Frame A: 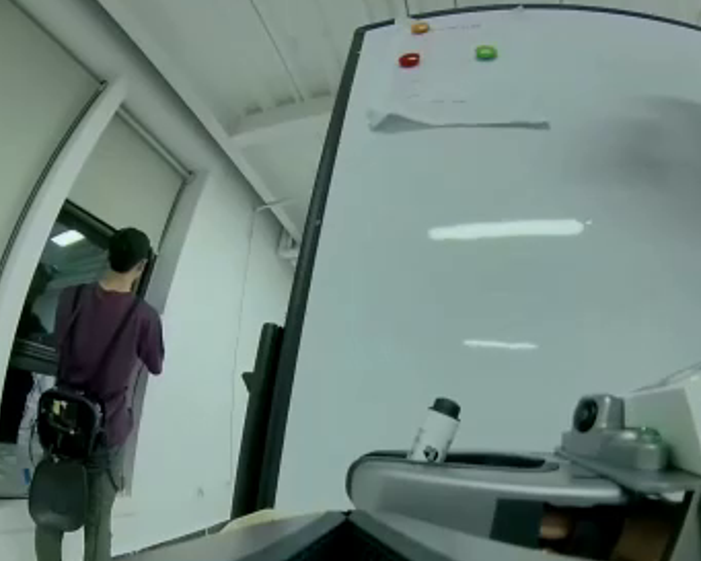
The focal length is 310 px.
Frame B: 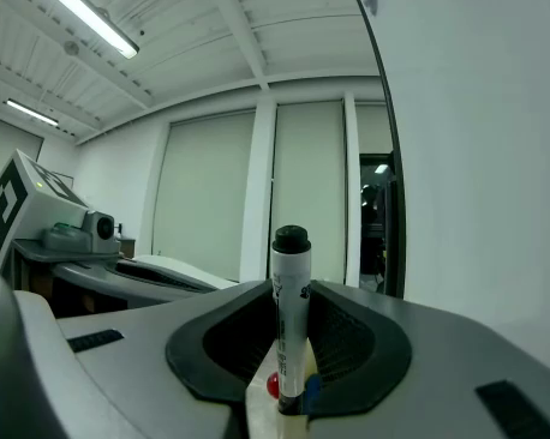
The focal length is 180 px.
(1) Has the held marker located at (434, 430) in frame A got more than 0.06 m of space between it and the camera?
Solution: yes
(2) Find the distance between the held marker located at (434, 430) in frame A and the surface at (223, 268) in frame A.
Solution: around 2.206 m
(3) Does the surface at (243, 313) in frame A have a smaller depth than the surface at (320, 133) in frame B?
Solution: no
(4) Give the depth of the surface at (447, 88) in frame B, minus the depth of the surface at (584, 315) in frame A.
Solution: -0.138 m
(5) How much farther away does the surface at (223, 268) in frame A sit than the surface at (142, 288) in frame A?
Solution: around 0.401 m
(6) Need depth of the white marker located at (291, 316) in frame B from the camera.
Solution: around 0.093 m
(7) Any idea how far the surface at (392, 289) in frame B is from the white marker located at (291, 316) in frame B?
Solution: around 0.165 m
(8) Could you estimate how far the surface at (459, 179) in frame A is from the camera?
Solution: around 0.296 m
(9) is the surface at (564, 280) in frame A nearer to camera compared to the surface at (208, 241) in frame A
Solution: yes
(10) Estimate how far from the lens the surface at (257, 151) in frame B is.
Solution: around 1.770 m
